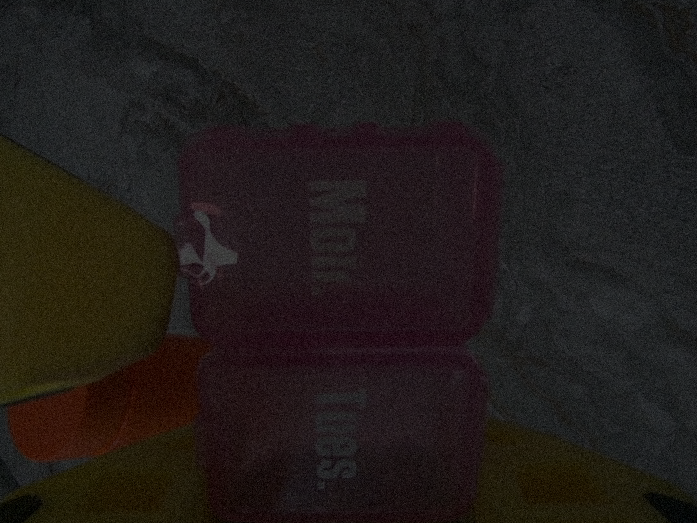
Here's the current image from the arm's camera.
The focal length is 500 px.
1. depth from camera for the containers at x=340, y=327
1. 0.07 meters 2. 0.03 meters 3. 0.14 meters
1
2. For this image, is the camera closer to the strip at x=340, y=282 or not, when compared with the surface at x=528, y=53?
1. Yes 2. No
1
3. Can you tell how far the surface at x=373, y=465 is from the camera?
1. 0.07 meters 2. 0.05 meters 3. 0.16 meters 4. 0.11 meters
1
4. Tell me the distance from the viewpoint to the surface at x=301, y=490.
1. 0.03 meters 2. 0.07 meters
2
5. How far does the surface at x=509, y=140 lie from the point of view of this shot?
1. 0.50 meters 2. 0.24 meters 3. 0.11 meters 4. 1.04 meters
2
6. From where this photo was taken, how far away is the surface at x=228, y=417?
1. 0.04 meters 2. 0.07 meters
2
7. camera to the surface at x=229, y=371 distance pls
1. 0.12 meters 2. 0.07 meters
2
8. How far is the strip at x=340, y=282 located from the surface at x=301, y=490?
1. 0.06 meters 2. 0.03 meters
2
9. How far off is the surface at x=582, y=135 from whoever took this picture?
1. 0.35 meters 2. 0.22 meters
2
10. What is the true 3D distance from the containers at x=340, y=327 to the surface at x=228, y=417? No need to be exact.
0.02 meters
